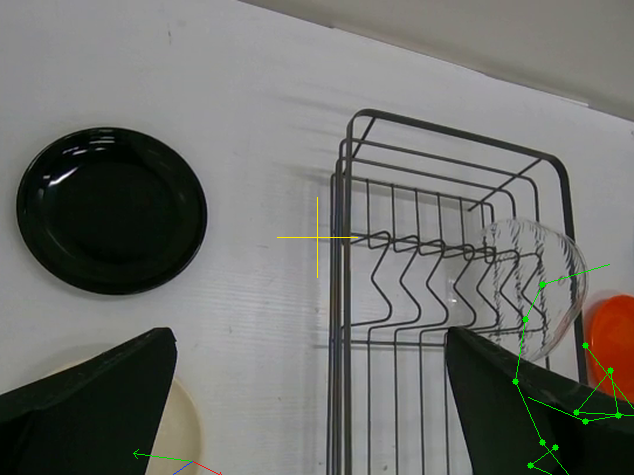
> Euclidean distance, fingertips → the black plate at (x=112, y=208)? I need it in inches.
12.6 in
